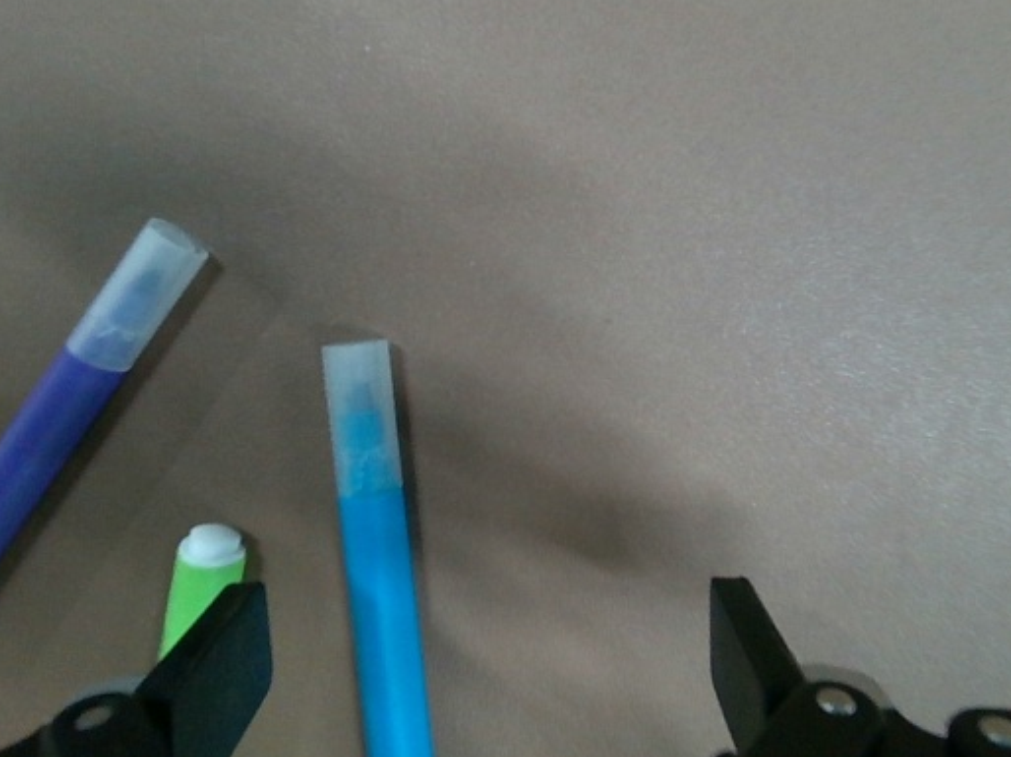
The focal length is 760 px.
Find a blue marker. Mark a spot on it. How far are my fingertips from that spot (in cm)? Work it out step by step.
Where the fingertips would meet: at (489, 594), depth ≈ 16.4 cm
Blue marker: at (384, 628), depth ≈ 17.1 cm
Forward = object depth - fingertip depth = 17.1 - 16.4 = 0.7 cm
Right of the fingertips ≈ -2.4 cm
Down from the fingertips ≈ 1.1 cm
Distance = sqrt(forward^2 + right^2 + down^2) = sqrt(0.7^2 + (-2.4)^2 + 1.1^2) = 2.7 cm
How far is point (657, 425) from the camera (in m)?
0.176
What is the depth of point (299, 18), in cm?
17.7
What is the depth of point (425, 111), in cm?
17.5
